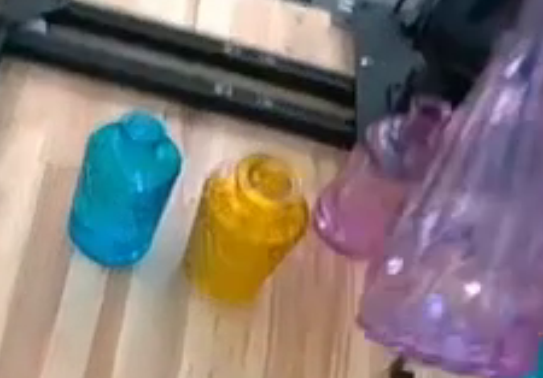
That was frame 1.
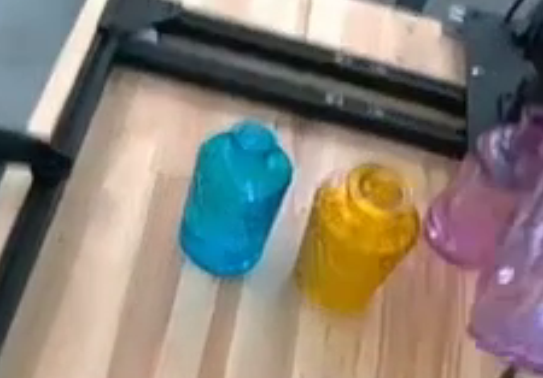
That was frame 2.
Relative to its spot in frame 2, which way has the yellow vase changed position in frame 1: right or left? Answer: left
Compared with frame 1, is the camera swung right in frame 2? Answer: no
